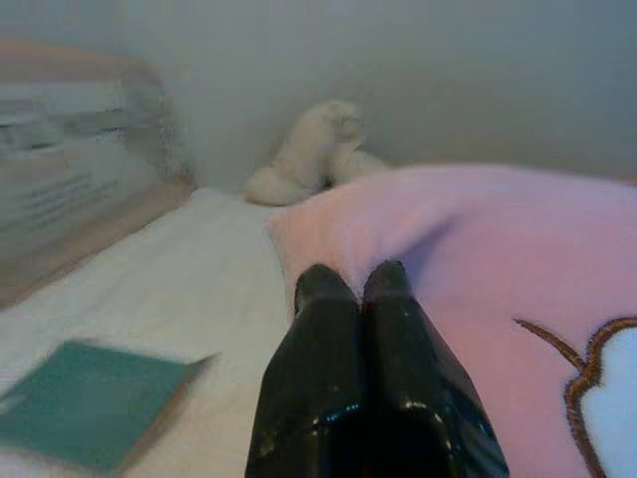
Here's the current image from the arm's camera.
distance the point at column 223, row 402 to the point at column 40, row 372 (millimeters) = 258
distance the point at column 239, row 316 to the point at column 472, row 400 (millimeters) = 629
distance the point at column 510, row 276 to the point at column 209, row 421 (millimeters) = 430
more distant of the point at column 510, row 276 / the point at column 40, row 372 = point at column 40, row 372
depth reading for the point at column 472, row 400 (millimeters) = 62
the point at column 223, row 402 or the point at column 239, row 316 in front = point at column 223, row 402
